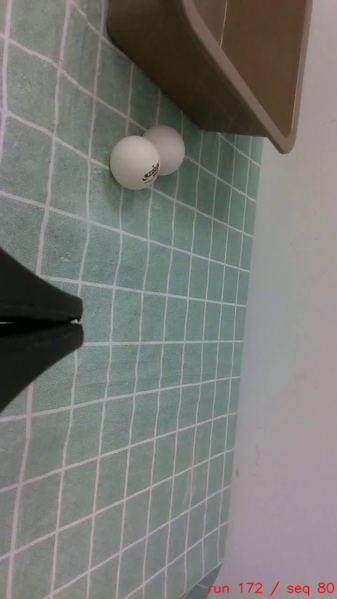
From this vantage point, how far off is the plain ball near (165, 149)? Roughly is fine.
36 centimeters.

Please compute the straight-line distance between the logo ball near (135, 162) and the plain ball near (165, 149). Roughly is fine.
4 centimeters.

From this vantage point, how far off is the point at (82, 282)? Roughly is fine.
33 centimeters.

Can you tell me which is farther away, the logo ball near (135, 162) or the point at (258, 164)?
The point at (258, 164).

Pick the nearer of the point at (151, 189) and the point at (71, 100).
The point at (71, 100).

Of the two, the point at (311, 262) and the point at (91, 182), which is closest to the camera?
The point at (91, 182).

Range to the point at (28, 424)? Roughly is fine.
29 centimeters.

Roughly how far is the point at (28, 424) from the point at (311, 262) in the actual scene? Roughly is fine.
40 centimeters.

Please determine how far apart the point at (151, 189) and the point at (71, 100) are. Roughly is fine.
11 centimeters.

